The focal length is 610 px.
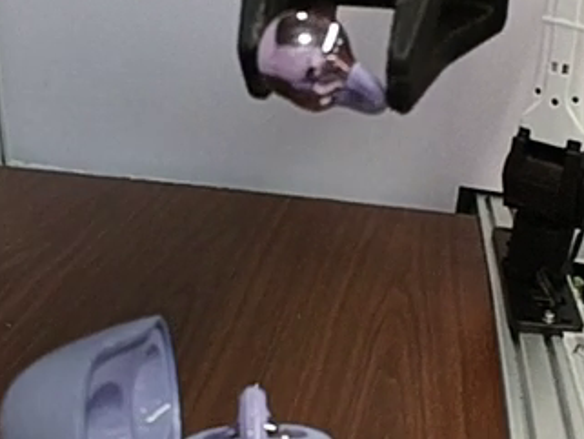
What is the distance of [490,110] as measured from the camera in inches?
29.16

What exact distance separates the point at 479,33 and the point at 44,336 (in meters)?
0.43

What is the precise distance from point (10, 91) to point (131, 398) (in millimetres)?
927

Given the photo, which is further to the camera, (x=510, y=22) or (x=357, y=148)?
(x=357, y=148)

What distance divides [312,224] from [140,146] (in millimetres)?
311

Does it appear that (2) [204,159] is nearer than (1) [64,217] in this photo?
No

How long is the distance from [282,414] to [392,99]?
33.5 cm

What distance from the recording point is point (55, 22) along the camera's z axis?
0.81 meters

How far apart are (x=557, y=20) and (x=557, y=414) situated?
31.4cm

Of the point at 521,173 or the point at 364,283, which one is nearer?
the point at 521,173

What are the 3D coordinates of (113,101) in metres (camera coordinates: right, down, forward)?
(-0.256, -0.171, 0.842)

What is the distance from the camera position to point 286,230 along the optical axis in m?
0.69

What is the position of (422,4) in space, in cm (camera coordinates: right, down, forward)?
(2.6, -4.2, 11.4)

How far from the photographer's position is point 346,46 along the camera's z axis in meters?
0.12

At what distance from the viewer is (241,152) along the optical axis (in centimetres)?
83.1

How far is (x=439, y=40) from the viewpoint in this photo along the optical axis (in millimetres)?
138

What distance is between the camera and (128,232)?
66.2 cm

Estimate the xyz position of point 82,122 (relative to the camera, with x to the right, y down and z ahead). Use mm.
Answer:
(-312, -144, 868)

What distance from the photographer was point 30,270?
22.47 inches

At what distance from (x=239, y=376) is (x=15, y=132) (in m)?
0.66

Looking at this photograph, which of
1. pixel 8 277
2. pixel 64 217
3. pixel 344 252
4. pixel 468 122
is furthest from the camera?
pixel 468 122

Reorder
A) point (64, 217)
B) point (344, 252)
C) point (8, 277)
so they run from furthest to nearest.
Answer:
point (64, 217) → point (344, 252) → point (8, 277)

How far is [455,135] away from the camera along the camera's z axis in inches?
30.07
